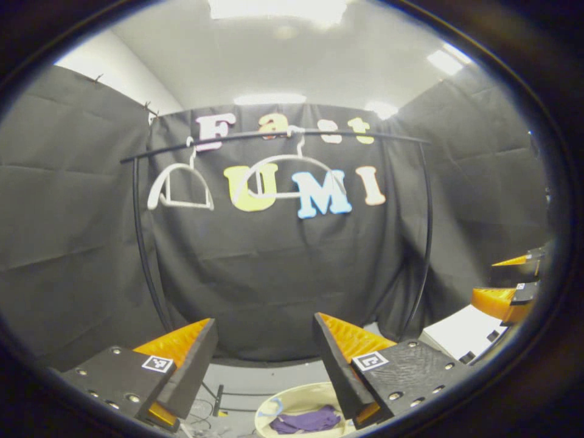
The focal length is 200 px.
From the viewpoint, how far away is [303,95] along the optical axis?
2.62 m

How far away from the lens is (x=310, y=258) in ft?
3.69

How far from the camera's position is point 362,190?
1.27 metres

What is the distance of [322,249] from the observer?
114.9cm

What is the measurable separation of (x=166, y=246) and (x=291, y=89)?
299.7 centimetres

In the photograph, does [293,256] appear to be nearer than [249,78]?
Yes

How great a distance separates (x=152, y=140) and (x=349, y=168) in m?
1.36

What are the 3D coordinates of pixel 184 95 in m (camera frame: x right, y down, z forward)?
(-1.451, -2.088, 1.952)

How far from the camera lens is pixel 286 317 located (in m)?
1.05

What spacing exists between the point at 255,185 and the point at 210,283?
70.9 cm

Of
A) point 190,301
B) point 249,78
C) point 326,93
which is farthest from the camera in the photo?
point 326,93

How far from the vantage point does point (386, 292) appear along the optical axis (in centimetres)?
135.1

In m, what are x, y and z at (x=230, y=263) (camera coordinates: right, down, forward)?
(-0.334, 0.284, 1.014)

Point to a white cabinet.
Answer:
[455,333]

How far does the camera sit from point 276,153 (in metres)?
1.18

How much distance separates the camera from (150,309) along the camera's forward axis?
0.71m

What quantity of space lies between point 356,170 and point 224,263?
3.608 ft
